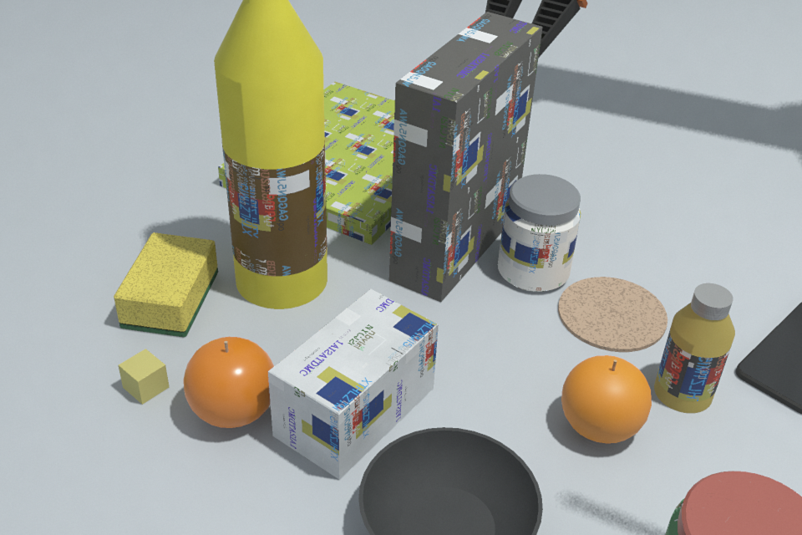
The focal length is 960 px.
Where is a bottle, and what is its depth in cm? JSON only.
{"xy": [696, 350], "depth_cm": 76.6}
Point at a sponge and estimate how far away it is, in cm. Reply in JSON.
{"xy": [166, 285], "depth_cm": 85.5}
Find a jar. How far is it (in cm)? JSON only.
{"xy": [539, 232], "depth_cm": 87.4}
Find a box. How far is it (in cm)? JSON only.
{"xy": [352, 381], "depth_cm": 72.2}
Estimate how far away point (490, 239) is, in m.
0.972
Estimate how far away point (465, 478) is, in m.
0.738
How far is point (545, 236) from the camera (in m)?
0.875
